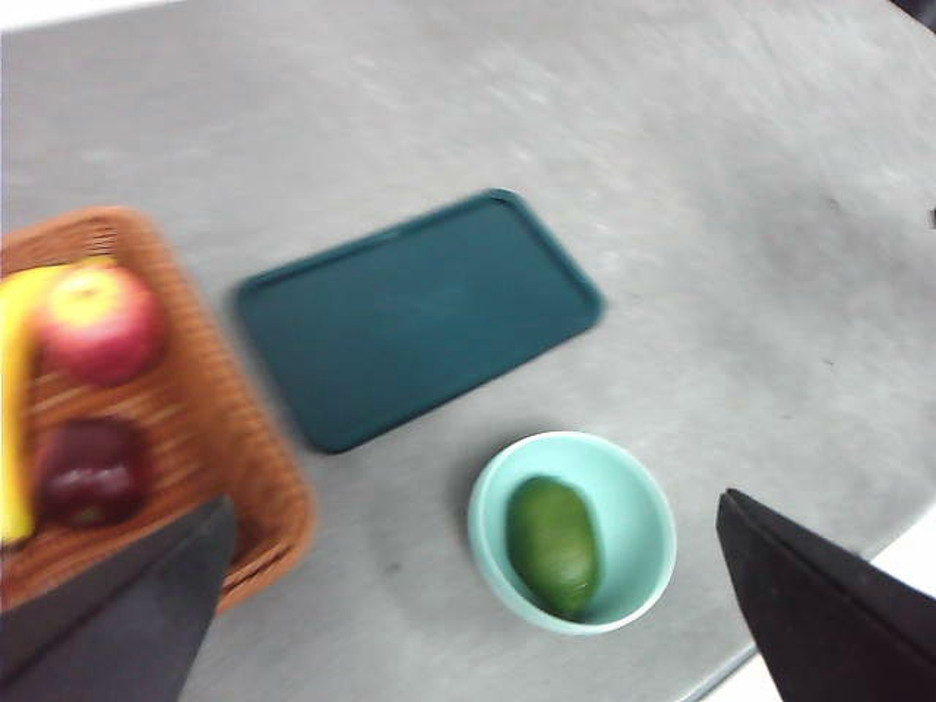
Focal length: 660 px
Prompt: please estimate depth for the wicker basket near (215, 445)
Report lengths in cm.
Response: Somewhere near 43.0 cm.

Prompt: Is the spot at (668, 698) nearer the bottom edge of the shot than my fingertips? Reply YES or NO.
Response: YES.

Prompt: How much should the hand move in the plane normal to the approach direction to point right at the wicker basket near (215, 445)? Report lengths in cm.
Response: It's 17.1 cm to the left and 13.7 cm down.

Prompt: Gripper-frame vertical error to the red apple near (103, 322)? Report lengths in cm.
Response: The TCP, moving up or down in gripper coordinates to center on the red apple near (103, 322), needs to go 5.4 cm down.

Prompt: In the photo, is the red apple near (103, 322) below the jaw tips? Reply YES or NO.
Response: NO.

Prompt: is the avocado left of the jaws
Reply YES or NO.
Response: NO

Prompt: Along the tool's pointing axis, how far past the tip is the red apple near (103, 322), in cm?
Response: The red apple near (103, 322): 28.1 cm.

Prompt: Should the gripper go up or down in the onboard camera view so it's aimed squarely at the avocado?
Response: Down, in the camera frame.

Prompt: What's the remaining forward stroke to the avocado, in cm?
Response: 23.2 cm from the fingertips.

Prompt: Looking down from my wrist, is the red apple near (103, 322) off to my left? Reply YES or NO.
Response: YES

